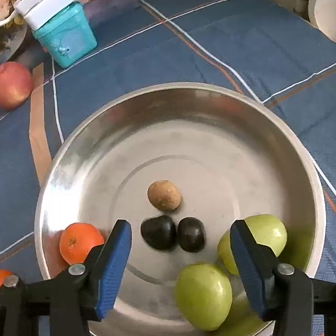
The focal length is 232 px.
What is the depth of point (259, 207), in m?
0.186
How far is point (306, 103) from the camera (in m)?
0.220
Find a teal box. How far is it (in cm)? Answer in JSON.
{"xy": [65, 33], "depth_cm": 27.7}
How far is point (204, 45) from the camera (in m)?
0.282
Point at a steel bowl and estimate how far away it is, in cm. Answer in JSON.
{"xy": [255, 118], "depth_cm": 19.2}
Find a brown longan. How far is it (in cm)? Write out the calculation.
Pixel: (163, 195)
Opposite edges: (151, 183), (177, 209)
Size in pixels = √((177 − 151)² + (209 − 183)²) = 37 px
True size ≈ 3.0 cm
Depth = focal length × true size ÷ size in pixels = 232 × 3.0 ÷ 37 = 18.8 cm
